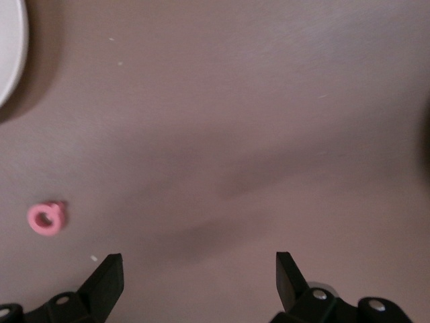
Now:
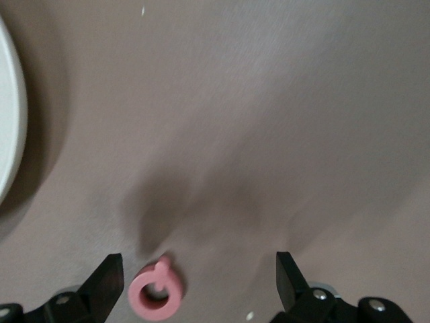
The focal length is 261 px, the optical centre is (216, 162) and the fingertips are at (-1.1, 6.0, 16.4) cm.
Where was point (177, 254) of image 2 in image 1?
[70, 204]
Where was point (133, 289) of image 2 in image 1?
[32, 211]
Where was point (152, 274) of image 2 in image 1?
[49, 208]
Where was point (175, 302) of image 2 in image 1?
[55, 229]
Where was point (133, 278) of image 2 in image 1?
[36, 203]
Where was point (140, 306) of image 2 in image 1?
[34, 222]
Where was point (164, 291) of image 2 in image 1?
[51, 220]
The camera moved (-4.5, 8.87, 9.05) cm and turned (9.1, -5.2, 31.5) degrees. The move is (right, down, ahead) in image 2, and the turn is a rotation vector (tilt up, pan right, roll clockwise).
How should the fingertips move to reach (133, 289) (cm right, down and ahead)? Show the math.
Match in image 1: (32, 211)
Lens distortion: small
With the camera's turn undone = (32, 211) rotated by (-9.1, 5.2, -31.5) degrees = (117, 336)
Shift in y = 336 - 289 = 47 px
Pixels from centre = 336 - 162 = 174 px
Depth = (focal length * move down - pixels from centre * move ahead) / shift = (261 * 8.87 - 174 * 9.05) / 47 = (2315.07 - 1574.7) / 47 = 740.37 / 47 = 15.8 cm
Right of the camera: about -5.1 cm
Down from the camera: about 7.8 cm
From the fingertips = (right, down, depth) - fingertips = (-5.1, 7.8, 15.8) - (-1.1, 6.0, 16.4) = (-4.0, 1.8, -0.6) cm
Would the fingertips close on that exact spot? maybe
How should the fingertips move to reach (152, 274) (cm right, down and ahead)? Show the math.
Match in image 1: (49, 208)
Lens distortion: small
With the camera's turn undone = (49, 208) rotated by (-9.1, 5.2, -31.5) degrees = (130, 325)
Shift in y = 325 - 274 = 51 px
Pixels from centre = 325 - 162 = 163 px
Depth = (focal length * move down - pixels from centre * move ahead) / shift = (261 * 8.87 - 163 * 9.05) / 51 = (2315.07 - 1475.15) / 51 = 839.92 / 51 = 16.5 cm
Right of the camera = (x - centre x) * depth / focal length = (152 - 216) * 16.5 / 261 = -4.0 cm
Down from the camera = (y - centre y) * depth / focal length = (274 - 162) * 16.5 / 261 = 7.1 cm
From the fingertips = (right, down, depth) - fingertips = (-4.0, 7.1, 16.5) - (-1.1, 6.0, 16.4) = (-2.9, 1.1, 0.1) cm
Would the fingertips close on that exact spot? maybe
